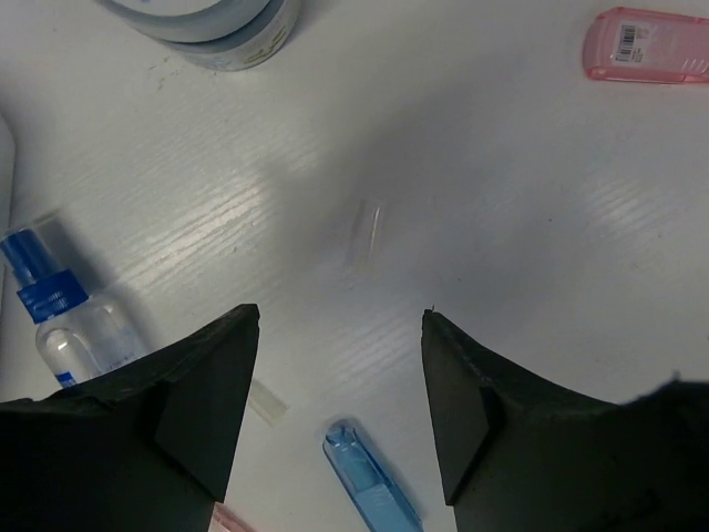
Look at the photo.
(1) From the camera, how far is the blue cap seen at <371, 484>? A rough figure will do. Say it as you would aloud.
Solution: Two hundred thirty-one millimetres
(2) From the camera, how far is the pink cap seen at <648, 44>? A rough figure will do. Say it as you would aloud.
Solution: One hundred seventy-four millimetres
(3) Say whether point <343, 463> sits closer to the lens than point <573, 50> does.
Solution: No
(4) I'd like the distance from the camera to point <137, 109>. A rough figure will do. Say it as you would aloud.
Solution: One hundred eighty-five millimetres
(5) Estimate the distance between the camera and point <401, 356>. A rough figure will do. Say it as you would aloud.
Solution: Two hundred twenty-three millimetres
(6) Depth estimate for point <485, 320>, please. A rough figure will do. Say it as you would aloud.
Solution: Two hundred nineteen millimetres
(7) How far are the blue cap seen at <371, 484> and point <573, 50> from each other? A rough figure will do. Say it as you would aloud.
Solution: Two hundred thirty millimetres
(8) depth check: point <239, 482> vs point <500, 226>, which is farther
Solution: Point <239, 482>
